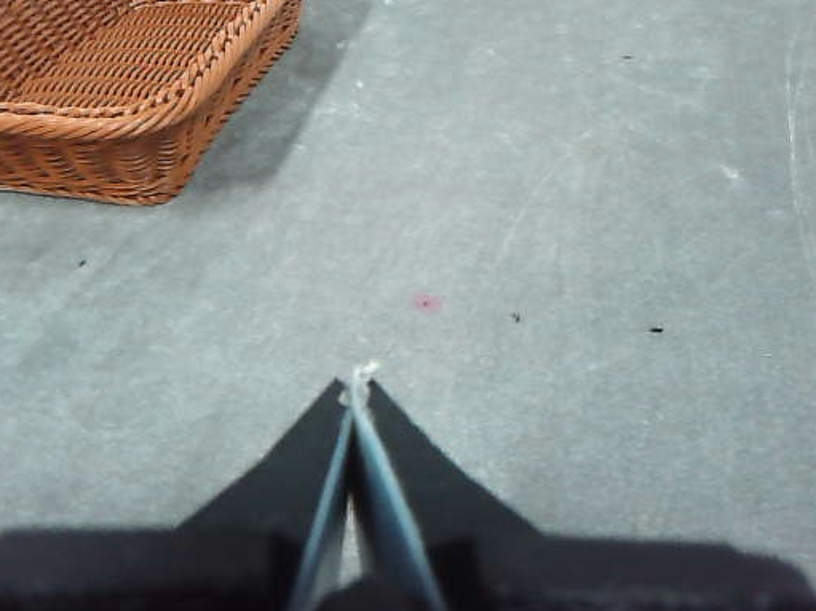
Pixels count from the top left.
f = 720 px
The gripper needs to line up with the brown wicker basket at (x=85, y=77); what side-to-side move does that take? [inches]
left by 6.9
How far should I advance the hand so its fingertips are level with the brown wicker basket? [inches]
14.0
